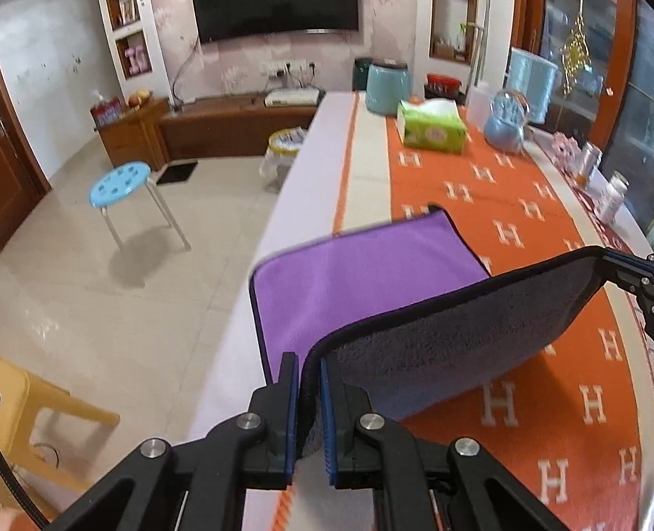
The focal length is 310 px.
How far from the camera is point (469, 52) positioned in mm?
1513

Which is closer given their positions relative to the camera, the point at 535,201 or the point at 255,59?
the point at 535,201

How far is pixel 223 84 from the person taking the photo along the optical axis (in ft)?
6.450

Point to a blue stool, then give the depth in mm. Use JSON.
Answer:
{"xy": [122, 186], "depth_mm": 1045}

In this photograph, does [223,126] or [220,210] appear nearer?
[220,210]

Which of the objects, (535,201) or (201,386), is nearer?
(535,201)

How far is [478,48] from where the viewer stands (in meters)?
1.423

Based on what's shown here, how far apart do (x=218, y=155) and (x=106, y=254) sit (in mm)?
1061

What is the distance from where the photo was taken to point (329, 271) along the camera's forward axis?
353 millimetres

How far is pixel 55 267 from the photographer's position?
1.382m

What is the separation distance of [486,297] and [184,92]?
2631mm

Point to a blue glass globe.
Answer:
[508,120]

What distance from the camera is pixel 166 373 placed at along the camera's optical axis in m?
1.022

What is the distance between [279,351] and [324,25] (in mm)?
2075

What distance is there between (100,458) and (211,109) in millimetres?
2126

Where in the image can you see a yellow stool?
(20, 411)

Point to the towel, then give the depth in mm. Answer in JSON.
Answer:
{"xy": [355, 275], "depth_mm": 350}

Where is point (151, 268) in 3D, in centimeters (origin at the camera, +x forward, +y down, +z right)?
(136.8, 0.4, -87.5)

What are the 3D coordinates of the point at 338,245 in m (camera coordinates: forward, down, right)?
(0.382, -0.025, 0.014)

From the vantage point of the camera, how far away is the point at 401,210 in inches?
17.36

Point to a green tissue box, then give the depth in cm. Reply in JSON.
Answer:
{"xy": [432, 127], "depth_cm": 54.6}

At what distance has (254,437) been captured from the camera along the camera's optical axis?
68 mm

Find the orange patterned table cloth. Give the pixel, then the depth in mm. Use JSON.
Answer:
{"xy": [529, 225], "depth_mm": 435}
